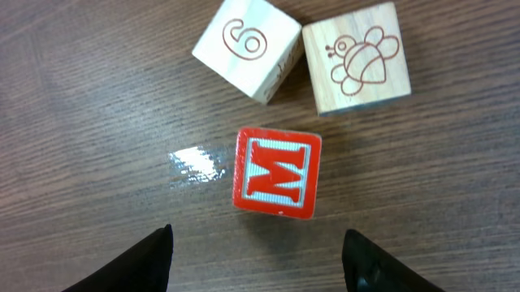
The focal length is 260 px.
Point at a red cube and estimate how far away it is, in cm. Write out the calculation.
Position in the image: (277, 161)
Edge pixels: (271, 214), (280, 130)
Size in the image = √((280 − 271)² + (214 − 130)²) = 84 px
Actual size ≈ 3.0 cm
Distance from the camera = focal length × actual size ÷ size in the image = 260 × 3.0 ÷ 84 = 9.3 cm
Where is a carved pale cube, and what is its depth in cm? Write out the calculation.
Position in the image: (354, 49)
Edge pixels: (310, 70), (402, 47)
Size in the image = √((402 − 310)² + (70 − 47)²) = 95 px
Actual size ≈ 2.9 cm
Distance from the camera = focal length × actual size ÷ size in the image = 260 × 2.9 ÷ 95 = 7.9 cm
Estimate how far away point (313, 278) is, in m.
0.12
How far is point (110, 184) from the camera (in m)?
0.14
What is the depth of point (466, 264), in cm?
11.0
